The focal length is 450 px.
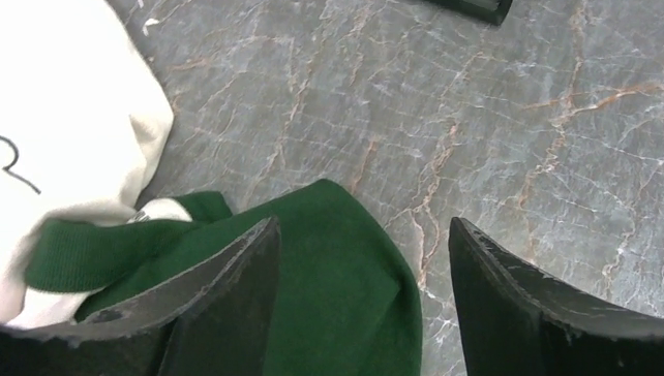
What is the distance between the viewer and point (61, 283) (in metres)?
0.172

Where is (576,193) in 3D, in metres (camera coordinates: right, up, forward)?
(0.127, -0.003, 0.222)

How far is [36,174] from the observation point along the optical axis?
20.9 cm

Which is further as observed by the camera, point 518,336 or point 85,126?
point 85,126

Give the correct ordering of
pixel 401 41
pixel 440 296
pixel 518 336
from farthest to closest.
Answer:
pixel 401 41, pixel 440 296, pixel 518 336

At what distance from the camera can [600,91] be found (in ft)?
0.774

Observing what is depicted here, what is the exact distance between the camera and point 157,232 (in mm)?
193

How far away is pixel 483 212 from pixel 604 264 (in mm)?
64

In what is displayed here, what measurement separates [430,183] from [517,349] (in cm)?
15.5

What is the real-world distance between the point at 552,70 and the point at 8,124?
274 millimetres

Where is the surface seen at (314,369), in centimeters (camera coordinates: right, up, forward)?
(-0.7, -7.6, 19.1)

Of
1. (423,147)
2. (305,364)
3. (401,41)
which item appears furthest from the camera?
(401,41)

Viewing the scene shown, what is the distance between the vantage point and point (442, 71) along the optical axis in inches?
9.82

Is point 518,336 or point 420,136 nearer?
point 518,336

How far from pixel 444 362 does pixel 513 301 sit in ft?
0.452

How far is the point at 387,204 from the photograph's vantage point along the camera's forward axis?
231 mm

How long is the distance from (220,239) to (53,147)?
0.093 metres

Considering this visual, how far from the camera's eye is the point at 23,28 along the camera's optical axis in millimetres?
246

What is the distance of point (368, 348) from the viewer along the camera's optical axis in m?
0.199

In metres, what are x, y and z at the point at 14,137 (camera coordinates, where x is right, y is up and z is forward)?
(-0.138, 0.022, 0.206)

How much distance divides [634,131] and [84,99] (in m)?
0.283

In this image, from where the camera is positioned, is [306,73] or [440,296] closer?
[440,296]

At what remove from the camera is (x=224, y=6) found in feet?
0.908
